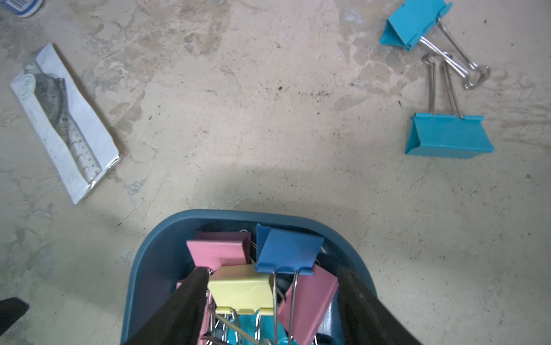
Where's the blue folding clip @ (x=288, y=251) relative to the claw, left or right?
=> Right
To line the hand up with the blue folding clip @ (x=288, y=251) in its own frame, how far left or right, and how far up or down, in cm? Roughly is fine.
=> Right: 1 cm; down: 3 cm
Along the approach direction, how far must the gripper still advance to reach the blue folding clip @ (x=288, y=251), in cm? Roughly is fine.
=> 4 cm
